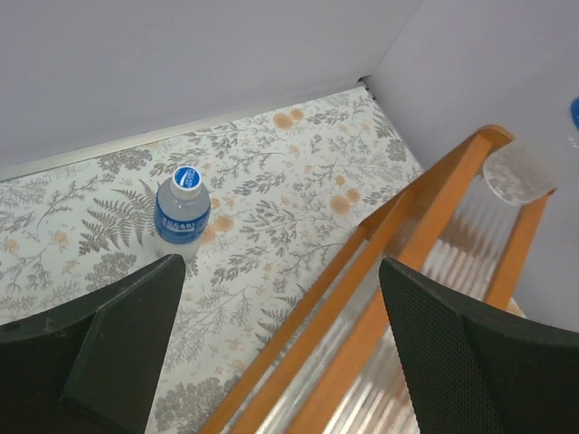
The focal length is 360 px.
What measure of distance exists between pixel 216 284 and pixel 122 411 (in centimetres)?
44.2

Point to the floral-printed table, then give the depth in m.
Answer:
(298,171), 0.666 m

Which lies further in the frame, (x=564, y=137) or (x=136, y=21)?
(x=136, y=21)

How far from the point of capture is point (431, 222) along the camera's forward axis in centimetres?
32.1

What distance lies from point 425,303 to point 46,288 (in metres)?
0.50

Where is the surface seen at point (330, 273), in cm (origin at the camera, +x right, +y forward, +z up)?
(7.8, 57.8, -8.6)

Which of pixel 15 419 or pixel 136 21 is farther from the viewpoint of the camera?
pixel 136 21

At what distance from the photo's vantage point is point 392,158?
2.494 feet

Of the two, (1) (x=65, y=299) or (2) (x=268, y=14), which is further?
(2) (x=268, y=14)

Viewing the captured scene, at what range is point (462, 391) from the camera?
79mm

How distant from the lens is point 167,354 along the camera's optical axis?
1.549ft

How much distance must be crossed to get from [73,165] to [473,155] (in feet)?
1.80

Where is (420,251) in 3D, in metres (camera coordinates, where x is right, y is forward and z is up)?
(0.118, 0.303, -0.027)

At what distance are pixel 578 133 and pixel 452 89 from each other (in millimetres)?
463

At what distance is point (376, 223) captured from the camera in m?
0.60

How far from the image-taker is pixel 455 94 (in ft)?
2.31

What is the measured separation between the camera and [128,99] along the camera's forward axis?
1.727 feet

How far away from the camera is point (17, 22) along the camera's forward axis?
36.3 centimetres
